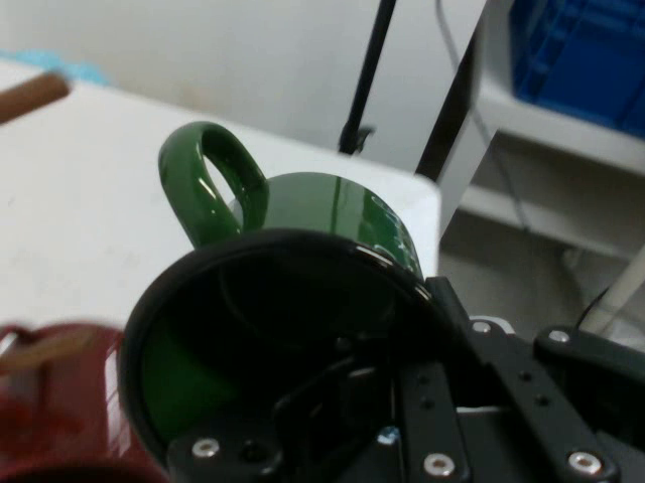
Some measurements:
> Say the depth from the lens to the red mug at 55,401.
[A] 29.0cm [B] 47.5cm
A
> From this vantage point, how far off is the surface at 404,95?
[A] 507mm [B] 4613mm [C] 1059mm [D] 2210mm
C
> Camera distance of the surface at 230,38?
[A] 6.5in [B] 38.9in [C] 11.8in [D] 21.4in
B
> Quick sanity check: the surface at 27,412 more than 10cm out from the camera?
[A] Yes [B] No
A
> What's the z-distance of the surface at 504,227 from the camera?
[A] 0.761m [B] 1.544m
B
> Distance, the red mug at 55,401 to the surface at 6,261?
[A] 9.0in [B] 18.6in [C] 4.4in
A
